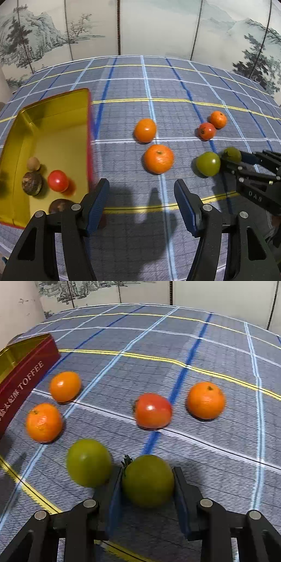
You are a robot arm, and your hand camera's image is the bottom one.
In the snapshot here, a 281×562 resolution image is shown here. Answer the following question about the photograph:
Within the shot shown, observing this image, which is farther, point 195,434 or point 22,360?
point 22,360

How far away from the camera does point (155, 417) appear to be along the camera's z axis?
0.457 feet

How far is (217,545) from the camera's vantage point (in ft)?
0.148

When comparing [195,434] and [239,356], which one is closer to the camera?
[195,434]

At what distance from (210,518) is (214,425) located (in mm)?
107

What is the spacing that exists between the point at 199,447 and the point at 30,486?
0.164 m

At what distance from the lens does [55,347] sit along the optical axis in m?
0.251

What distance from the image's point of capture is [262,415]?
0.503 feet

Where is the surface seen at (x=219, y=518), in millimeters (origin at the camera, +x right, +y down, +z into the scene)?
(36, 44, 60)

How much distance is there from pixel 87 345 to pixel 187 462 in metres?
0.271

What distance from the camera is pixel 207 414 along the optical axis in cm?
14.5

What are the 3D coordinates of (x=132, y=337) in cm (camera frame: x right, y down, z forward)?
(-1.6, -15.6, 28.4)

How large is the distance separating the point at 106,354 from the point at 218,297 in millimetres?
697

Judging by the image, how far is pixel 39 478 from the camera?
0.436ft

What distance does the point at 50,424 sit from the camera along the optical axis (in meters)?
0.143

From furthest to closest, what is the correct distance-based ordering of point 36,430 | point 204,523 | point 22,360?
point 22,360 → point 36,430 → point 204,523

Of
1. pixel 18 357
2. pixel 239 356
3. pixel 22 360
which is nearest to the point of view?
pixel 22 360

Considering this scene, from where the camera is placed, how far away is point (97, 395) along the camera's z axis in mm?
192

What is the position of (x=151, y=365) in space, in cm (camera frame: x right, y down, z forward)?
(1.4, -7.6, 21.9)

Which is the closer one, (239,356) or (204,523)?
(204,523)

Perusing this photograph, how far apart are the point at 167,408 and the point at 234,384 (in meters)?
0.112

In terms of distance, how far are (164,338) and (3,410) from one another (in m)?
0.282

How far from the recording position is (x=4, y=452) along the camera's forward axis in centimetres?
15.5
